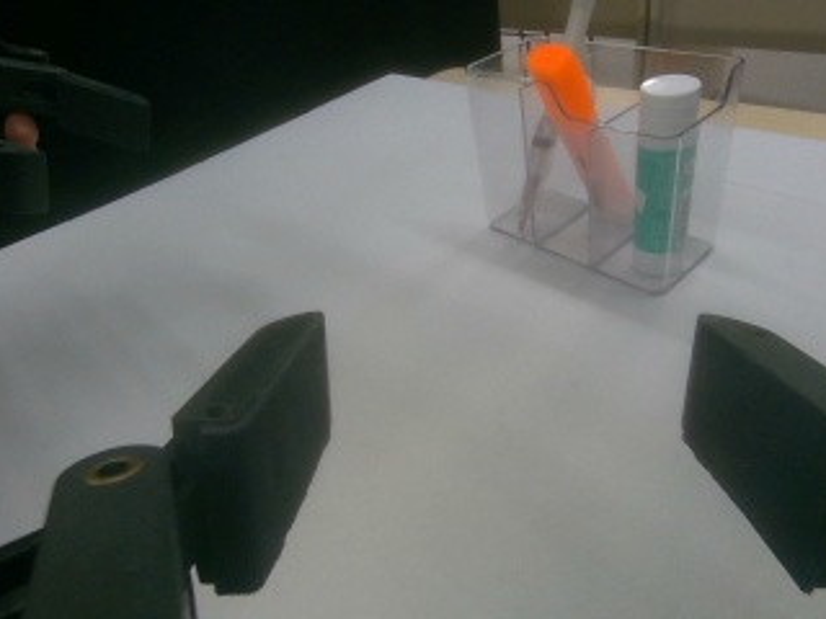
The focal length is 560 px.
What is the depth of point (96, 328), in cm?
34.6
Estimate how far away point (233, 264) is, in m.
0.38
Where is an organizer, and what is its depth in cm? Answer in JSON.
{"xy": [636, 235], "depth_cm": 28.0}
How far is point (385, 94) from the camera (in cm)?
60.4
